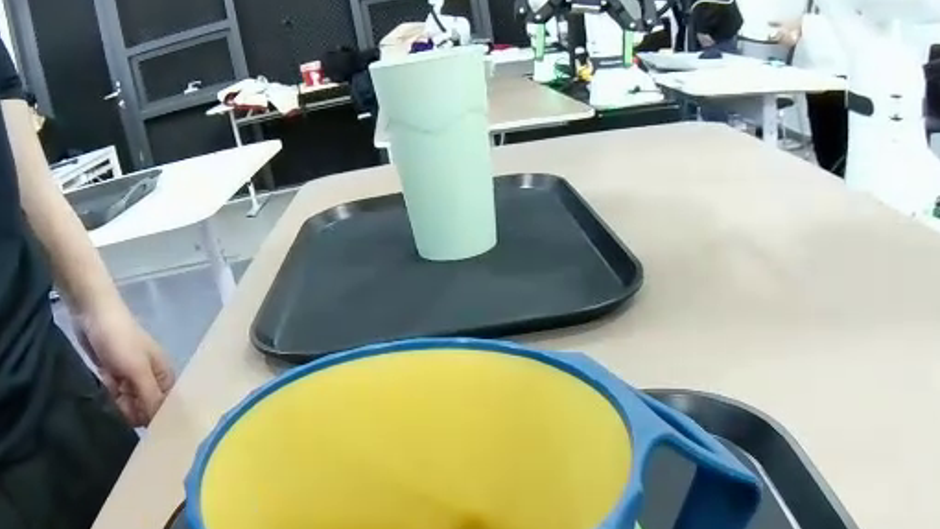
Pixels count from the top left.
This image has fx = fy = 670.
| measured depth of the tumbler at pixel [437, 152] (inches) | 18.8 |
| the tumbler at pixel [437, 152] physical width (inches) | 3.0 |
